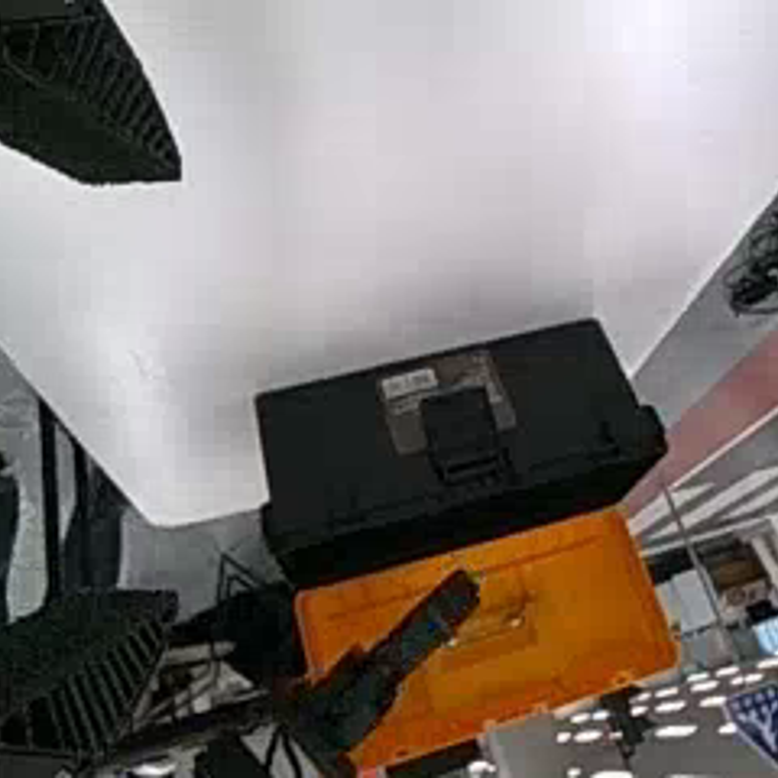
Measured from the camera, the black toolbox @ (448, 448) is 591 millimeters away.
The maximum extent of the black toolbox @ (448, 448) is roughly 324 millimeters.
